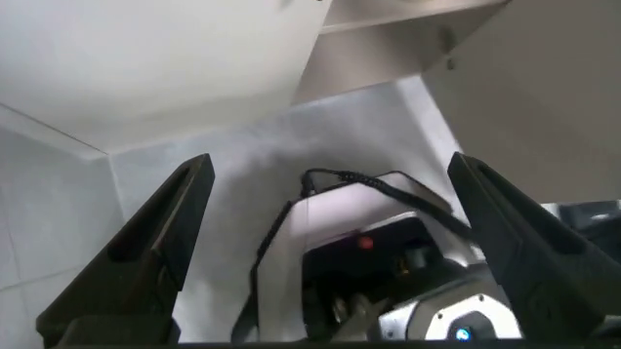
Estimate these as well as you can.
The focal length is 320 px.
[request] Which is at a greater distance from the camera, the spot at (597,143) or the spot at (185,144)?
A) the spot at (185,144)
B) the spot at (597,143)
[reply] A
[request] Of the spot at (86,45) and the spot at (149,109), which has the smaller depth?
A) the spot at (149,109)
B) the spot at (86,45)
[reply] B
[request] Of the spot at (33,114) and the spot at (387,100), which lies nearer to the camera?
A) the spot at (387,100)
B) the spot at (33,114)
[reply] B
[request] Camera distance of the spot at (224,25)?
A) 7 centimetres
B) 33 centimetres
C) 16 centimetres
D) 3 centimetres
[reply] B
